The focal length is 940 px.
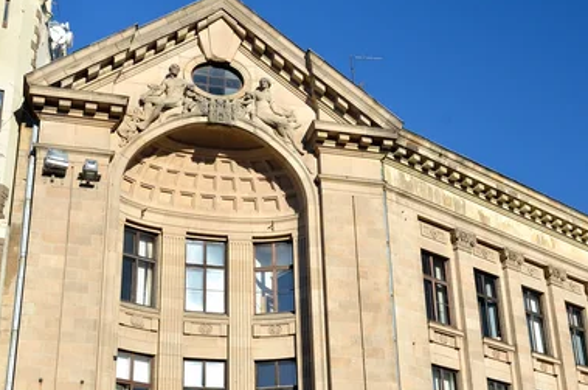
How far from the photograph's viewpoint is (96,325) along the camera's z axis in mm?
25338

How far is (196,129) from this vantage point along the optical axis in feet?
96.6

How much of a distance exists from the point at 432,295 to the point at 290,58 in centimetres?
904

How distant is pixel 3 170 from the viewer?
27222mm

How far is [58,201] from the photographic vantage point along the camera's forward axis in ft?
87.4

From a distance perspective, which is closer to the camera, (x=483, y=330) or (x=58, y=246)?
(x=58, y=246)

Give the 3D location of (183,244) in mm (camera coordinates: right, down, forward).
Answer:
(-3409, 1540, 29256)

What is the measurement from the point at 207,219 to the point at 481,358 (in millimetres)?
9969

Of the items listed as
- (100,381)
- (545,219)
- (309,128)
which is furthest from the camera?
(545,219)

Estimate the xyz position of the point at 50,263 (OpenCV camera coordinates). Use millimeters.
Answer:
(-6598, 1853, 25710)

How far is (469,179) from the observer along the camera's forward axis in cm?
3305

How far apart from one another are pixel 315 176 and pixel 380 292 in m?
4.30

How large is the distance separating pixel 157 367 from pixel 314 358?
14.8ft

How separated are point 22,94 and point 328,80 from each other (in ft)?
31.2

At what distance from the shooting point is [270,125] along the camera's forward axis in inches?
1177

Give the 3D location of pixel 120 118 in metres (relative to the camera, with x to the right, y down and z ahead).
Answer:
(-5.14, -2.25, 28.09)

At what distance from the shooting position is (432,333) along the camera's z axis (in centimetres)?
2964

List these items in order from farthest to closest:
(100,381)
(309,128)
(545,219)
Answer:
(545,219) > (309,128) > (100,381)

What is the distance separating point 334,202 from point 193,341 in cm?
607

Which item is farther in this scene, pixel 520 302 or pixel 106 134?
pixel 520 302

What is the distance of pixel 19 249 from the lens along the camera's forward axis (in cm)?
2592

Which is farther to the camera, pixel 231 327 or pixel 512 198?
pixel 512 198

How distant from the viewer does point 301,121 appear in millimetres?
30435
